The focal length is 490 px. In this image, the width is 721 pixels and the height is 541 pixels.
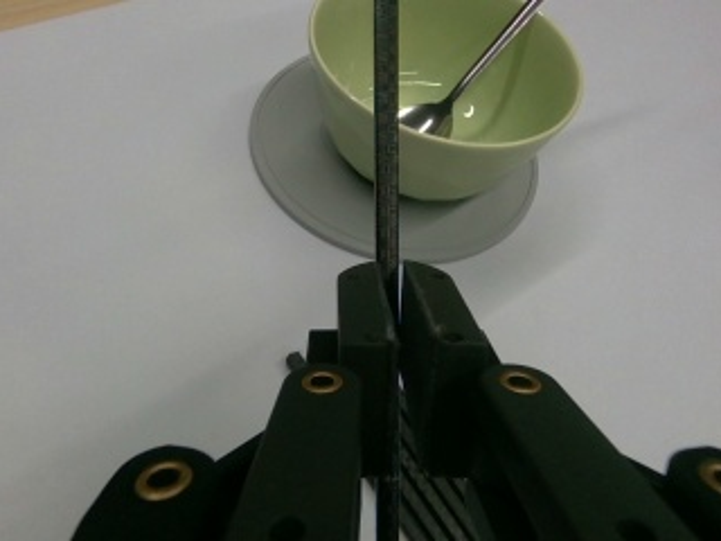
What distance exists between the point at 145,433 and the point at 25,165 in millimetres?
146

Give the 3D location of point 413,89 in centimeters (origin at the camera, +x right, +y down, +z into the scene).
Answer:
(2.9, -10.0, 27.0)

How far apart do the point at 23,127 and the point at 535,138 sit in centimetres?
24.3

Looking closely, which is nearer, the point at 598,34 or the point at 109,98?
the point at 109,98

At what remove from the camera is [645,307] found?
245 mm

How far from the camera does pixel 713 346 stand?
24.1cm

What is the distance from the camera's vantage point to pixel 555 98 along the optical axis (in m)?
0.23

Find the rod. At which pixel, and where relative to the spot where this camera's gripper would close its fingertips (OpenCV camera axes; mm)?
(386, 136), offset (-1, -37, -3)

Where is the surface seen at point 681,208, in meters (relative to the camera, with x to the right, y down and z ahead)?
(0.185, -0.036, 0.285)

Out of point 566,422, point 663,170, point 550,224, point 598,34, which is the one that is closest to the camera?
point 566,422

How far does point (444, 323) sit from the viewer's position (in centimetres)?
8.1

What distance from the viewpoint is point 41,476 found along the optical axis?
0.17 metres

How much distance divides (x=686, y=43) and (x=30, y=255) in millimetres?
460

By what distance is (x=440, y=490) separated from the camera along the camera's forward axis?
18.1cm

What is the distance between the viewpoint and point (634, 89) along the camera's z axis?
1.108ft

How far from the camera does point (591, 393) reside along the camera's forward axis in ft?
0.71

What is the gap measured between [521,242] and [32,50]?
28.9 cm

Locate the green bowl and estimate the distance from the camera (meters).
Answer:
(499, 125), 0.262 meters

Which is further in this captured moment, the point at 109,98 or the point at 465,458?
the point at 109,98
